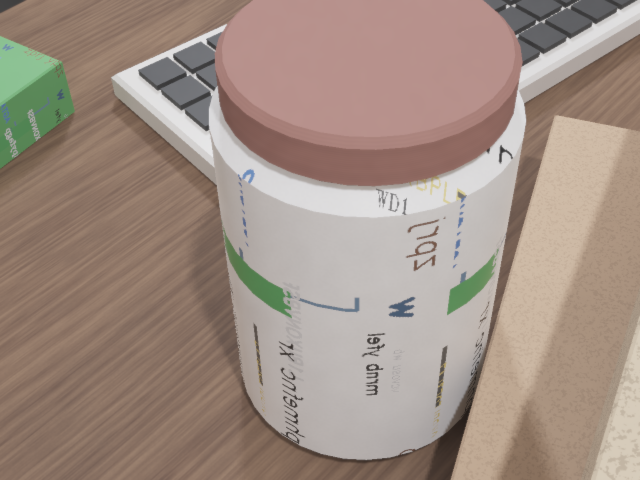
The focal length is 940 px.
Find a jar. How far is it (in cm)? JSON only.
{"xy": [365, 210], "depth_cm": 22.1}
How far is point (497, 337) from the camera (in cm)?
29.4
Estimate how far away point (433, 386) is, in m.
0.279
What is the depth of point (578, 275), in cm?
31.1
